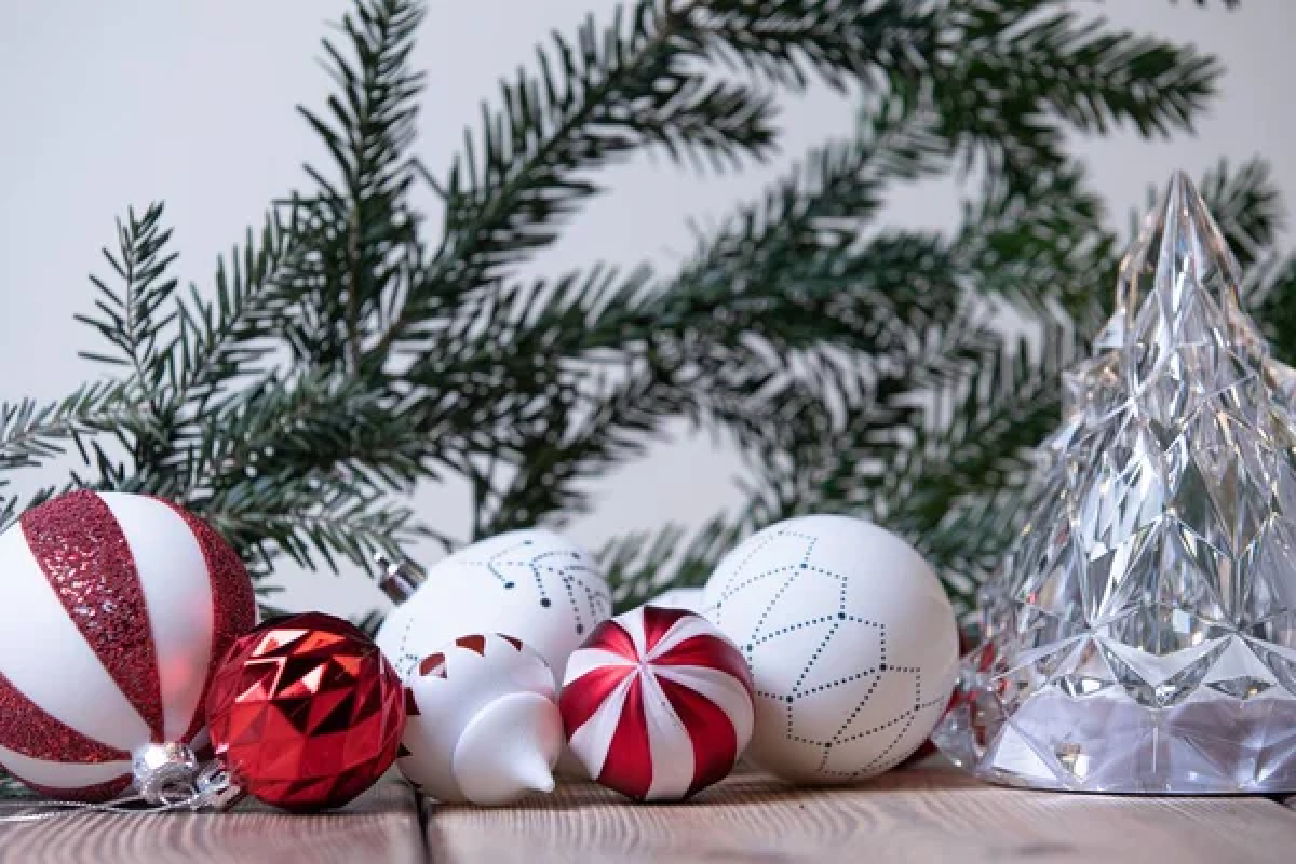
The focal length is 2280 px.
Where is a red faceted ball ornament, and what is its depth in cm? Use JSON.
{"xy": [305, 711], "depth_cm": 66.7}
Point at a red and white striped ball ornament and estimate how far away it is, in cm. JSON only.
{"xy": [657, 705], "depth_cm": 69.3}
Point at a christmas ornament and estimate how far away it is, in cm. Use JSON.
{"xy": [837, 646], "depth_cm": 72.1}
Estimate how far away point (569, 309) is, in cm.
89.3
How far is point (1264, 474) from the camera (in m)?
0.721
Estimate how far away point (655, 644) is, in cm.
70.1
